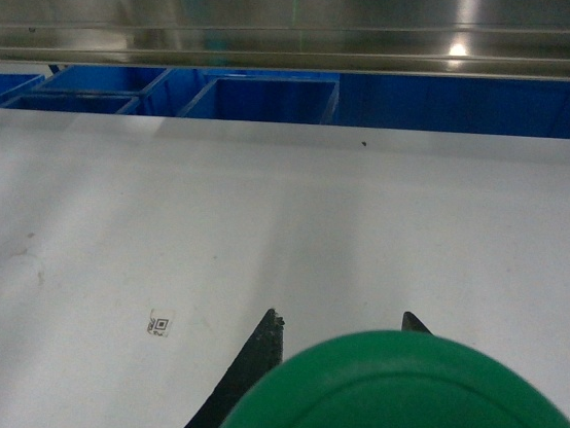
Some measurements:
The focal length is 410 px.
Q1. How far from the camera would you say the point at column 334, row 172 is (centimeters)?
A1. Approximately 36.5 centimeters.

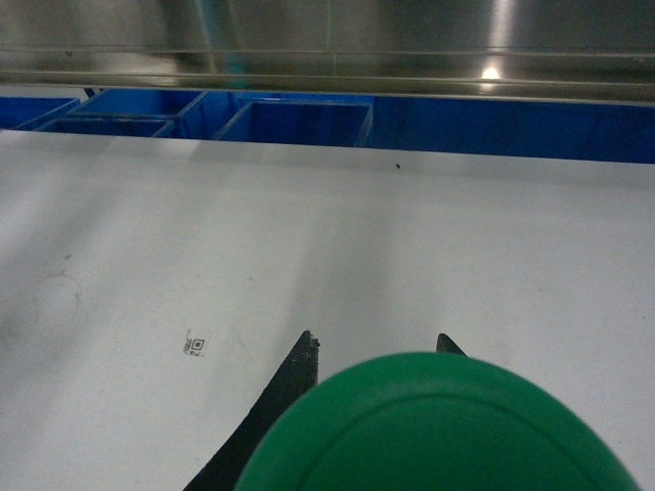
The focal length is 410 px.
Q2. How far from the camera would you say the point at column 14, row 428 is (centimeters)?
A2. Approximately 25.5 centimeters.

